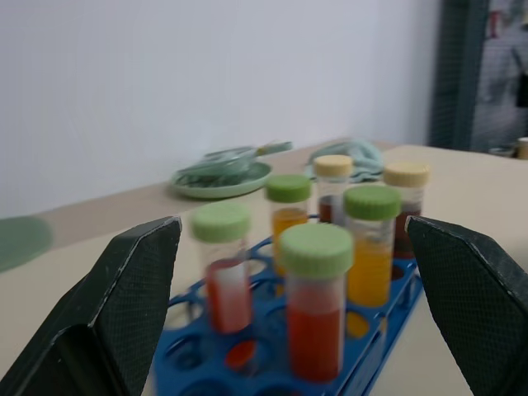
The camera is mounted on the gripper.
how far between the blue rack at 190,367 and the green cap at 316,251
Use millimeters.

107 millimeters

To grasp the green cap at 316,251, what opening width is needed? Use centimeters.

3.1 centimeters

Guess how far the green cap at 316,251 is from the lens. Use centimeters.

13.9 centimeters

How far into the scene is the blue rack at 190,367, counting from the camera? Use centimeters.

18.3 centimeters

